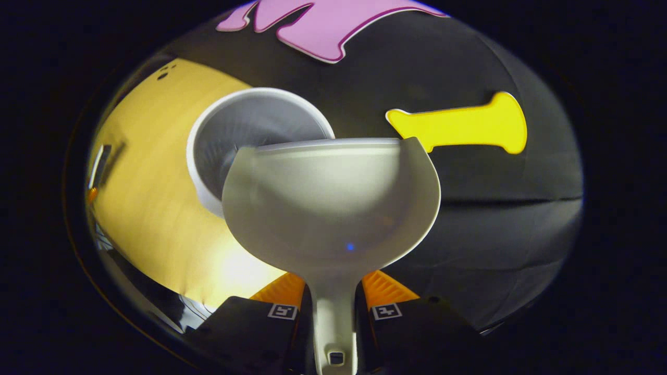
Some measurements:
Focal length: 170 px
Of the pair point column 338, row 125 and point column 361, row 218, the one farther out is point column 338, row 125.
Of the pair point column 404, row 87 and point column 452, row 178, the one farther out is point column 452, row 178.
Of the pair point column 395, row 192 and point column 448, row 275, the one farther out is point column 448, row 275.
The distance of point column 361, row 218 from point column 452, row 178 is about 13.3 in.
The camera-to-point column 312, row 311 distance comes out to 2.9 in.
